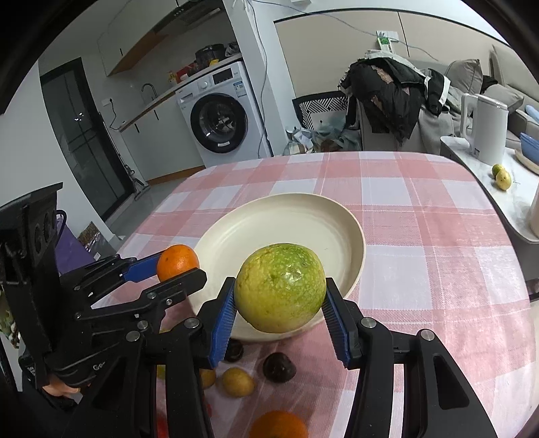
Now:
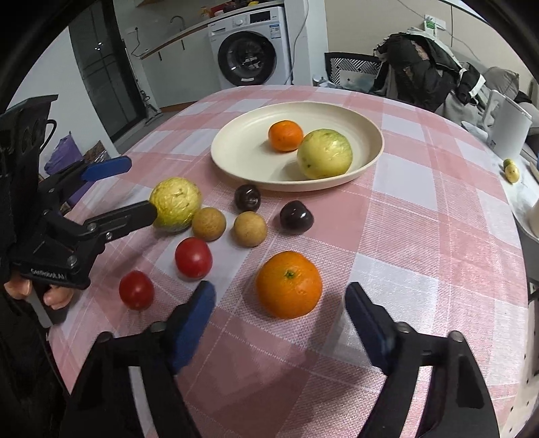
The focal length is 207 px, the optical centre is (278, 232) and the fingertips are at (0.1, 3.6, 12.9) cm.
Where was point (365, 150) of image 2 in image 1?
[347, 254]
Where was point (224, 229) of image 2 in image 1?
[216, 381]
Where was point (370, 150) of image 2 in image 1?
[351, 254]
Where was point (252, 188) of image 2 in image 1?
[234, 342]
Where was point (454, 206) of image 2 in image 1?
[451, 291]
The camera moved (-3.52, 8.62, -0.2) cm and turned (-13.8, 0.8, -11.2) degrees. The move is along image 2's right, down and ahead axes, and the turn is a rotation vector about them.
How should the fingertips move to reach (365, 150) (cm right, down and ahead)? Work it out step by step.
Same point in image 1: (347, 254)
Lens distortion: too large to triangulate
Depth by eye: about 22.6 cm
Right of the camera: about 10.8 cm
Down from the camera: about -10.2 cm
From the fingertips = (right, down, depth) - fingertips = (10.8, -10.2, 22.6) - (0.1, 3.6, 12.9) = (10.7, -13.8, 9.7) cm
If I closed now, would that point be between the fingertips? no
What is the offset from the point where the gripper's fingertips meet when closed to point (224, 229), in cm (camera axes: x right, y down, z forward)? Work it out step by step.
Same point in image 1: (216, 381)
Lens distortion: too large to triangulate
Depth by eye: about 17.8 cm
Right of the camera: about -4.8 cm
Down from the camera: about -0.2 cm
From the fingertips = (right, down, depth) - fingertips = (-4.8, -0.2, 17.8) - (0.1, 3.6, 12.9) = (-4.9, -3.8, 4.9) cm
If I closed now, would that point be between the fingertips? no
